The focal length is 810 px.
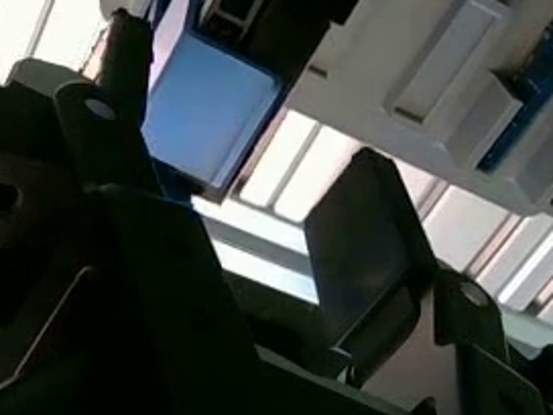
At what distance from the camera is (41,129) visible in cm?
10.9

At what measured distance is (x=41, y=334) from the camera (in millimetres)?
93

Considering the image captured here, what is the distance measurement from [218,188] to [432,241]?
0.726 ft

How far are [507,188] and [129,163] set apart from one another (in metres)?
0.269

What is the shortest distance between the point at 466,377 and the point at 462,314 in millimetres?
23

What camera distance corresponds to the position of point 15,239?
0.352ft

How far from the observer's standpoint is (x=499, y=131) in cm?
30.7

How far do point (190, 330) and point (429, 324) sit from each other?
4.9 cm

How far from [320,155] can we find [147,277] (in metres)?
0.264

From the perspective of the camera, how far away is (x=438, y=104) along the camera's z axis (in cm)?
31.5

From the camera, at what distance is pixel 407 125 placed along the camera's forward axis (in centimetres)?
31.7

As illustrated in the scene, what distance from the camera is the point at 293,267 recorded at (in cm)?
37.2

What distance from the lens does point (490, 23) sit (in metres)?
0.298

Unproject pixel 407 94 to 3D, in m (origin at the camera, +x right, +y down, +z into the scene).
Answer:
(0.049, -0.043, 0.313)

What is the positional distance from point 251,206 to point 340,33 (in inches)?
3.57

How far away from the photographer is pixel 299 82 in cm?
31.2

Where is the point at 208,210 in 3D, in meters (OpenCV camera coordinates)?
(-0.030, 0.001, 0.352)

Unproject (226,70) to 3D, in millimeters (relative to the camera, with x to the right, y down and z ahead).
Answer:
(-9, -26, 149)
